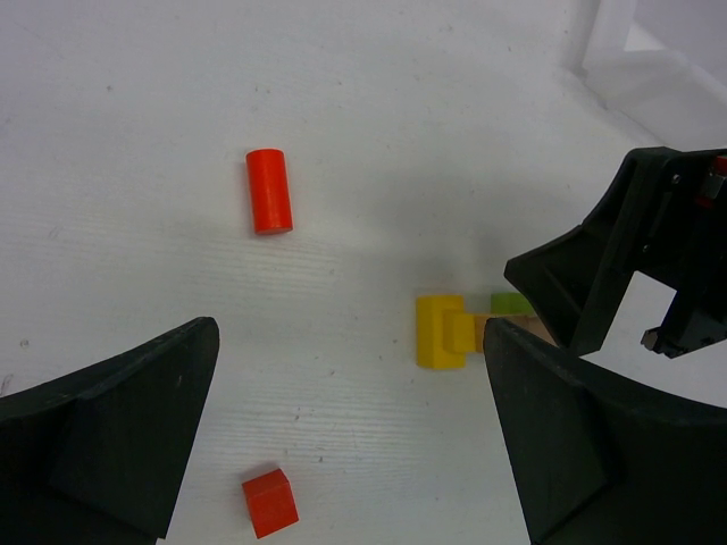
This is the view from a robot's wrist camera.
### What's the as-the-crow-flies distance from the tower at <441, 332> to the red cylinder at <269, 191>? Measure in inches. Tell me briefly.
Straight line: 5.7 inches.

### What depth would a depth sensor at the camera report for the spot at <541, 109>? Measure in inches. Tell me briefly.
Roughly 15.2 inches.

### Give me the direct distance from the red cube at <269, 502> to the spot at <511, 184>. Measure in inches. Tell me briefly.
roughly 11.5 inches

### is the tower at <441, 332> more distant from the lens than the red cube at <269, 502>
(Y/N)
Y

### Tell me how far into the scene the red cylinder at <269, 191> sits, measured from the camera. Measure in inches. Tell me briefly.
Depth: 10.6 inches.

### Estimate the camera's range to the spot at <359, 505>. Measure in inches. Tell me briefly.
11.6 inches or so.

